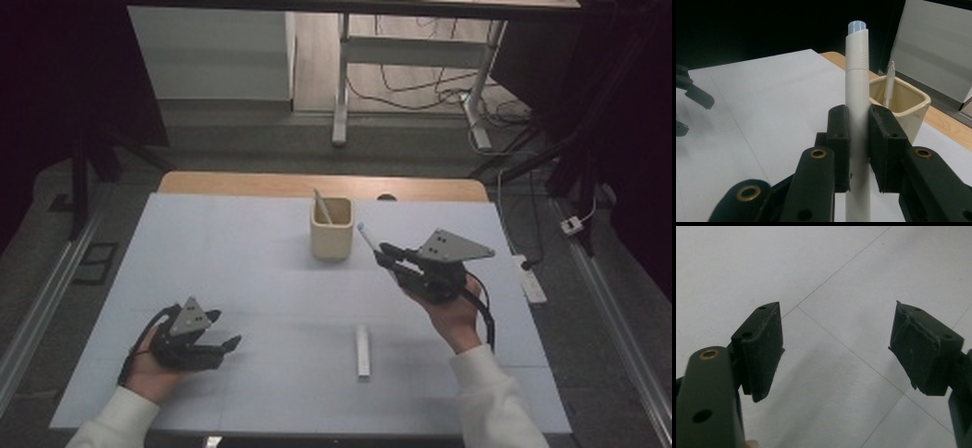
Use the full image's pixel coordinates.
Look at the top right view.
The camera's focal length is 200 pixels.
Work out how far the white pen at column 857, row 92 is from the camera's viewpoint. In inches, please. 3.8in.
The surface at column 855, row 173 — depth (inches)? 3.7in.
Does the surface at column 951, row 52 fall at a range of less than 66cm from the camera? No.
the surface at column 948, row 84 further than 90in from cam No.
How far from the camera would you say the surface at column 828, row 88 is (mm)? 466mm.
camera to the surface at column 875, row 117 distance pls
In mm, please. 88mm.
